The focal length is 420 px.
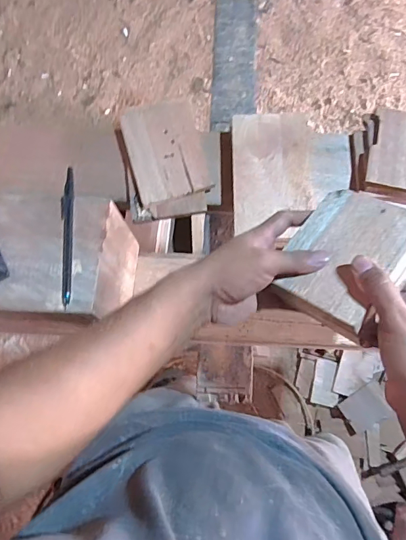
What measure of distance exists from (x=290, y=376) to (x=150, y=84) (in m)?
1.193

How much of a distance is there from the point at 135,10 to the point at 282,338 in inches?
64.40

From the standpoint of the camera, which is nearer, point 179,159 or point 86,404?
point 86,404

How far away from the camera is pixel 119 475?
351 mm

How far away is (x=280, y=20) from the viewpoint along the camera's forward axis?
157.4cm

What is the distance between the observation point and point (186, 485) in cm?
30.3

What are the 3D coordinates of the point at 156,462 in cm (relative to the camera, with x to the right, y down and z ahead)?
(-3.6, 15.1, 33.8)

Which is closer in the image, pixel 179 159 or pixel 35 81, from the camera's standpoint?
pixel 179 159

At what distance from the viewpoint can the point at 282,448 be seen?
394 mm

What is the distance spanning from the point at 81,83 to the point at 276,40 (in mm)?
781

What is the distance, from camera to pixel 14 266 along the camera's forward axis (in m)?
0.439

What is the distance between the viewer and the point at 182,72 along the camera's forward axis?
1.605 m

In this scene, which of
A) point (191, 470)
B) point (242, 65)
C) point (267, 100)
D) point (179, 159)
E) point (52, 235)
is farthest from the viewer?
point (267, 100)

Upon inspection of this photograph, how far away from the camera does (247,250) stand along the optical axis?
38.8 centimetres

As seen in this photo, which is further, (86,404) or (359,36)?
(359,36)

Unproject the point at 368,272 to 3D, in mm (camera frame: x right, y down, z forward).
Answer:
(146, 2, 360)

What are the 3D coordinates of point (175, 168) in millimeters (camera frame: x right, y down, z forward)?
(-41, -153, 616)

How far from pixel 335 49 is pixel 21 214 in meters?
1.515

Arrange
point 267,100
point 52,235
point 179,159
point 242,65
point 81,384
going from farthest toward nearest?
point 267,100 > point 242,65 > point 179,159 > point 52,235 > point 81,384

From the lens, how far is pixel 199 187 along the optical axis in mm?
607

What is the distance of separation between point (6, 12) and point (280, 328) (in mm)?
1802

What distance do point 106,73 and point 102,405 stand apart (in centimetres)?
156.6

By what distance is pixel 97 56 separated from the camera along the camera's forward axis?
1.629 metres
